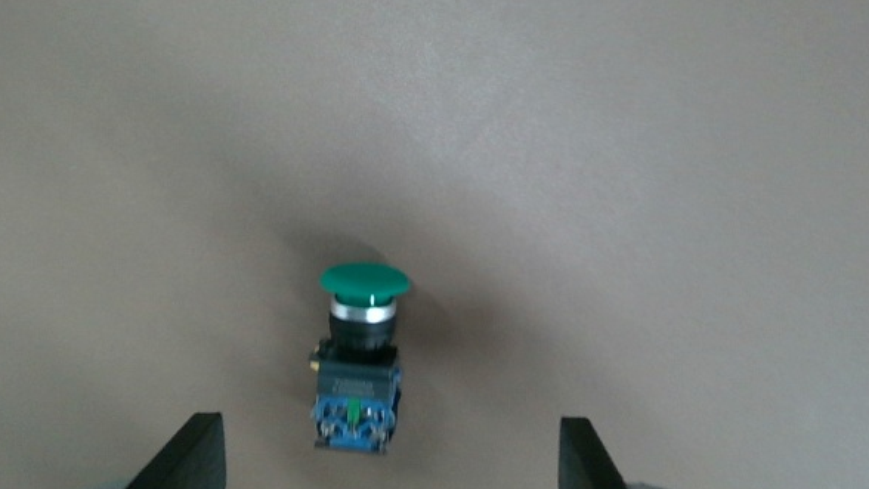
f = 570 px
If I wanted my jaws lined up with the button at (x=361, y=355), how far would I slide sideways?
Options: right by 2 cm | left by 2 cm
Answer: left by 2 cm
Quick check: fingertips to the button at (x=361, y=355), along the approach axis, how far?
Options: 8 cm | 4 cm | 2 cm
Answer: 8 cm
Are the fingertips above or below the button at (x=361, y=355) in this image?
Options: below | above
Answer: below
